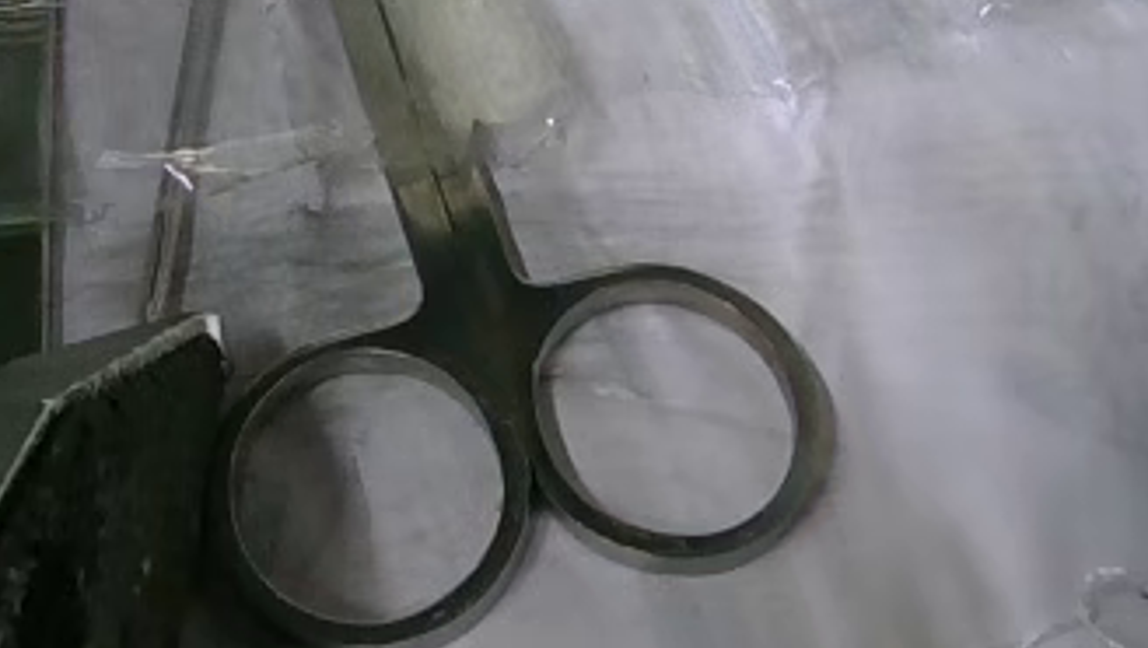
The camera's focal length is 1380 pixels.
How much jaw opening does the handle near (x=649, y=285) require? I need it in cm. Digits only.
2.2

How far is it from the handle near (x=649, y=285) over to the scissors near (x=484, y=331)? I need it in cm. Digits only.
1.4

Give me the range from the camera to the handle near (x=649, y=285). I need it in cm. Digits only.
10.8

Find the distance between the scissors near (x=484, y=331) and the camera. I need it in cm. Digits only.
10.5

